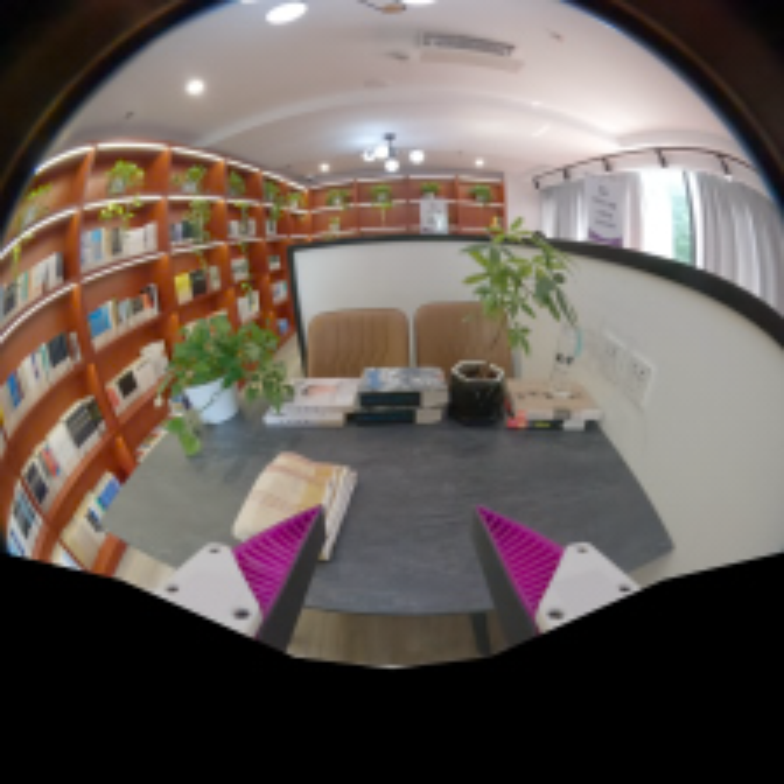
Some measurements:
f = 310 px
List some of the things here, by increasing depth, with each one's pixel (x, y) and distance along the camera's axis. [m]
1. stacked book: [292, 484]; 0.499 m
2. hanging banner: [603, 194]; 0.538 m
3. potted plant: [215, 358]; 0.652 m
4. black plant pot: [470, 400]; 0.672 m
5. stacked book: [530, 404]; 0.678 m
6. stacked book: [383, 393]; 0.699 m
7. white plant pot: [215, 404]; 0.728 m
8. stacked book: [316, 400]; 0.747 m
9. brown chair: [341, 344]; 1.205 m
10. brown chair: [446, 334]; 1.243 m
11. potted plant: [190, 180]; 1.519 m
12. ceiling chandelier: [383, 152]; 2.122 m
13. potted plant: [236, 183]; 2.124 m
14. potted plant: [481, 194]; 3.962 m
15. potted plant: [428, 190]; 4.072 m

